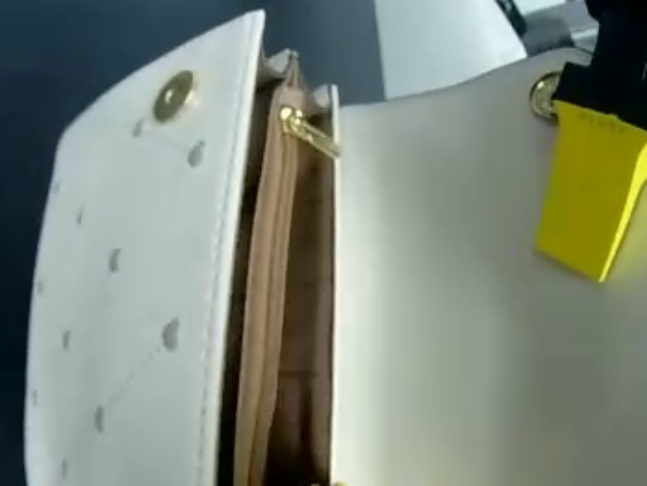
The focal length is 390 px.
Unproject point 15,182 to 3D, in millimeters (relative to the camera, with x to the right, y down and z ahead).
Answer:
(-156, -42, 157)

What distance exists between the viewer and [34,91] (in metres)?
0.169

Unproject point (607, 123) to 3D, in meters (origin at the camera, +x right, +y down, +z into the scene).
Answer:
(0.063, -0.032, 0.071)

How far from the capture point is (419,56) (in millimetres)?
417

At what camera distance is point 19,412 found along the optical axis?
0.430 ft

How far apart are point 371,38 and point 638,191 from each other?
18.17 inches

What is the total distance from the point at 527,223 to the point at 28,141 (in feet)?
0.751

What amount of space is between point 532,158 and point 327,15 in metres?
0.387

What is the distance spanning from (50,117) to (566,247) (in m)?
0.242

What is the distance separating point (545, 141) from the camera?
100mm

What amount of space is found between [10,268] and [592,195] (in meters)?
0.226

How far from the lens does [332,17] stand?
1.347 feet

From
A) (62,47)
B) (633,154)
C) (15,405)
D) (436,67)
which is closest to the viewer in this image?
(633,154)

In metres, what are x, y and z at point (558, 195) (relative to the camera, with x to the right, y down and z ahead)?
(0.058, -0.015, 0.086)

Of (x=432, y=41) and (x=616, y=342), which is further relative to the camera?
(x=432, y=41)

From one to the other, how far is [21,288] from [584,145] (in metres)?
0.222

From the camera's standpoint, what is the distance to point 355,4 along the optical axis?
0.460 meters

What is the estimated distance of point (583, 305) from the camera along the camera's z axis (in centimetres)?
8.7

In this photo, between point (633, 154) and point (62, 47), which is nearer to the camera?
point (633, 154)

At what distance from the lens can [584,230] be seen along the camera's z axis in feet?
0.271

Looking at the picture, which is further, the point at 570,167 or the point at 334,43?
the point at 334,43

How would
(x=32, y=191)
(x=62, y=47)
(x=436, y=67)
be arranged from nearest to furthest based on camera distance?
(x=32, y=191) < (x=62, y=47) < (x=436, y=67)

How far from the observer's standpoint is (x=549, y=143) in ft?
0.324
